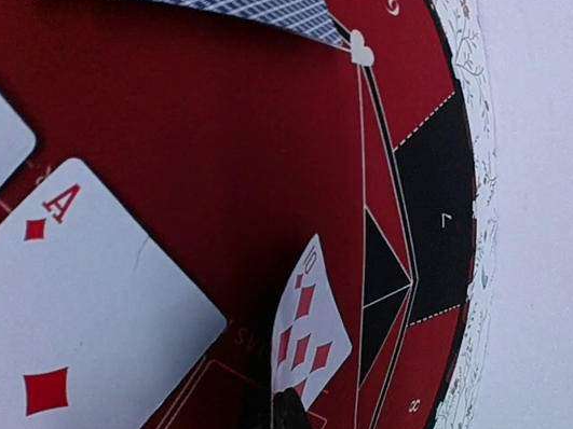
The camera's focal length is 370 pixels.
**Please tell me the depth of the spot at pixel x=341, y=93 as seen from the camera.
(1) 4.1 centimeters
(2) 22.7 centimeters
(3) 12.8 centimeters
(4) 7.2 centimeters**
3

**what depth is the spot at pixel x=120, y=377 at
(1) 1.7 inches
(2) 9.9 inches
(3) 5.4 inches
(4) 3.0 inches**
4

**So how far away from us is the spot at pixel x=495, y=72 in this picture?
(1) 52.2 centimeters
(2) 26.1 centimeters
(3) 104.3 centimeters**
2

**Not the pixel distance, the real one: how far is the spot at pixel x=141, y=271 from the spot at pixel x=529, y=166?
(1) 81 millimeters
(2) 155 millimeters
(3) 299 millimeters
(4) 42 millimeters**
3

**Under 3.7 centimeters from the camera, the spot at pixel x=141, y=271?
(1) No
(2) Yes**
1

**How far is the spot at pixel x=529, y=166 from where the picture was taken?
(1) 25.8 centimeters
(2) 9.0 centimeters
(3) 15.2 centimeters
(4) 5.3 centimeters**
1

